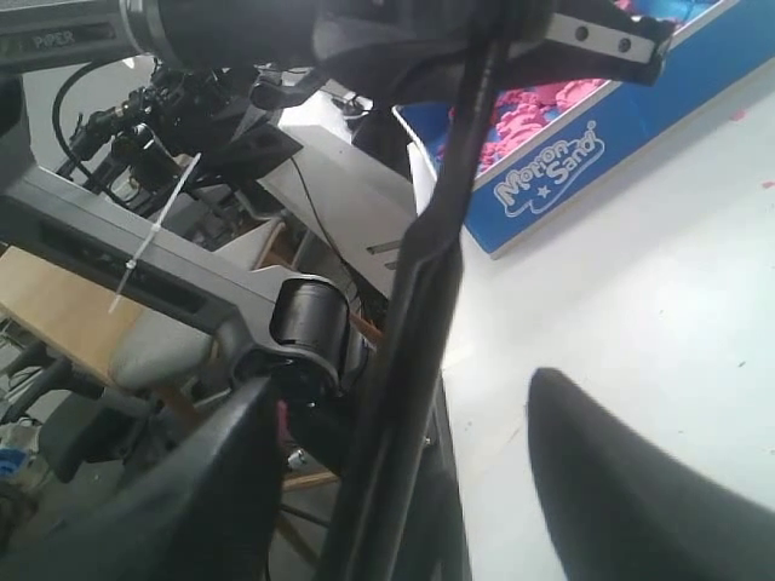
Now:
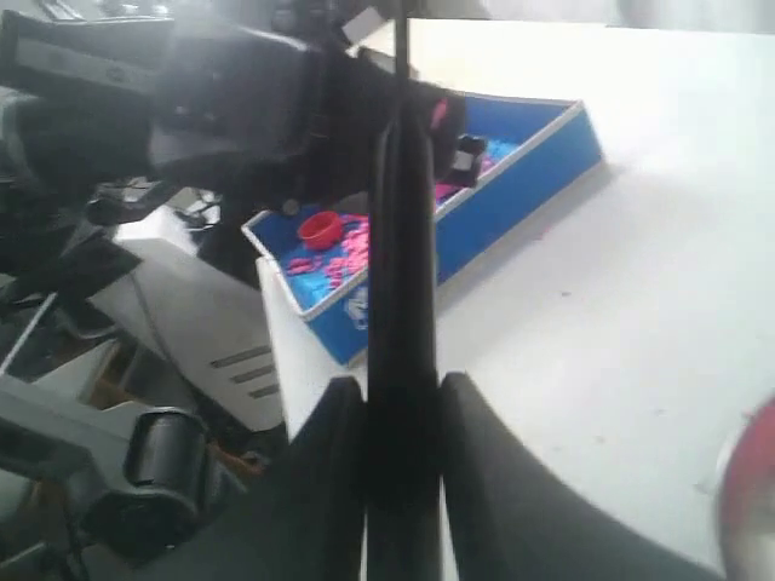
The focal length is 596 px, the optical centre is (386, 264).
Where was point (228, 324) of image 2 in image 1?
[382, 213]
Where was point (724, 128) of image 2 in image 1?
out of view
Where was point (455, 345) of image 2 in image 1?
[617, 237]
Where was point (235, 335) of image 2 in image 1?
[388, 224]
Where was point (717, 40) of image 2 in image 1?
out of view
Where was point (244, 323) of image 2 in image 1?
[397, 213]
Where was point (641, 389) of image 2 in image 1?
out of view
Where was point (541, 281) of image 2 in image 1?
[735, 168]
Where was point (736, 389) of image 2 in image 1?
out of view
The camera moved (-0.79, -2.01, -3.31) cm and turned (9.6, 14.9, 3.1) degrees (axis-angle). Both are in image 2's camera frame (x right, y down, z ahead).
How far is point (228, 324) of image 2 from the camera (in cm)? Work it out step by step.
In image 1: (382, 213)
Lens distortion: small
With the camera's turn undone = (382, 213) rotated by (-9.6, -14.9, -3.1) degrees = (223, 318)
Parallax in y = 318 − 324 = -6 px, too small to triangulate
Depth by eye ≈ 159.4 cm
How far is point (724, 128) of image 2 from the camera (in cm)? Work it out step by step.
In image 1: out of view, so can't triangulate
Depth by eye ≈ 69.7 cm
